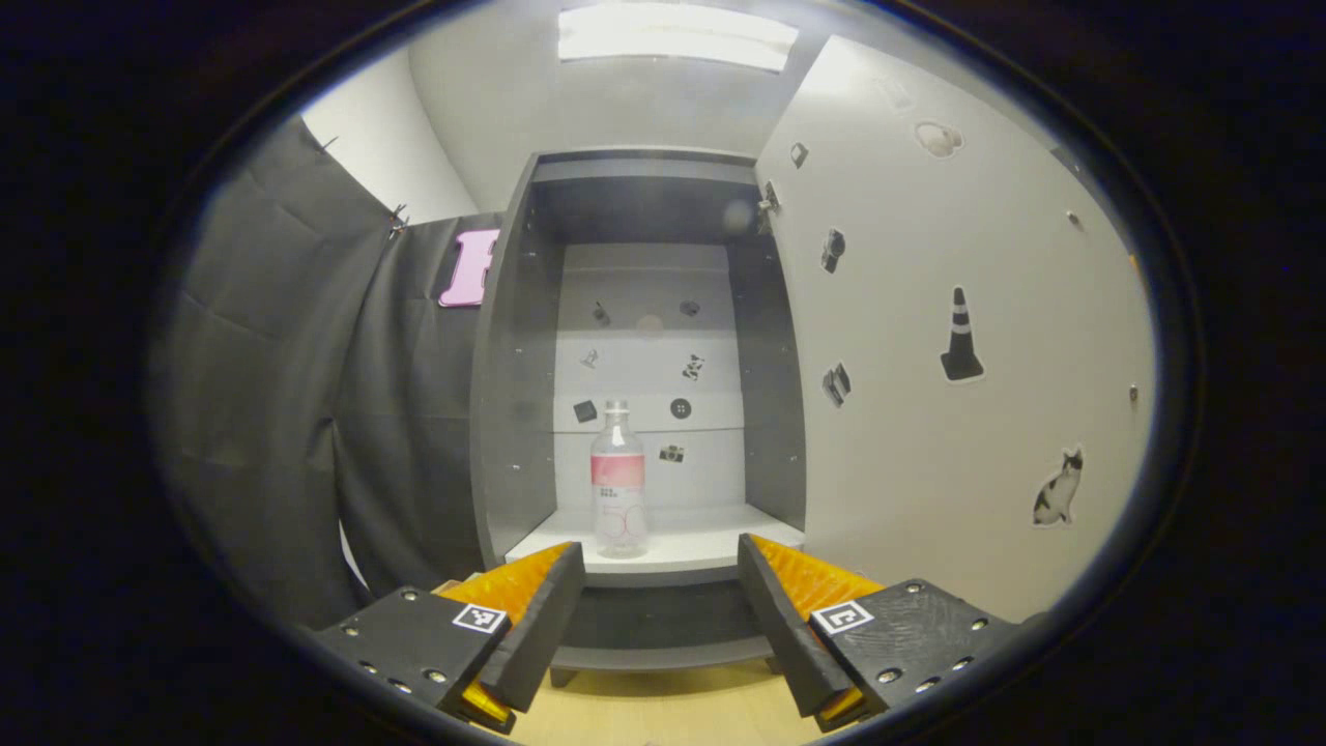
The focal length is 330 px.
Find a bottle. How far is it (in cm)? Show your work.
Position in the image: (618, 449)
Endpoints: (590, 479), (643, 477)
Apparent size = √((643 − 590)² + (479 − 477)²) = 53 px
Real size ≈ 5.9 cm
Distance = focal length × real size / apparent size = 330 × 5.9 / 53 = 36.7 cm
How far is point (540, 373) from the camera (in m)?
0.529
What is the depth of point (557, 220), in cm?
56.1
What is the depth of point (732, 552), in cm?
33.5
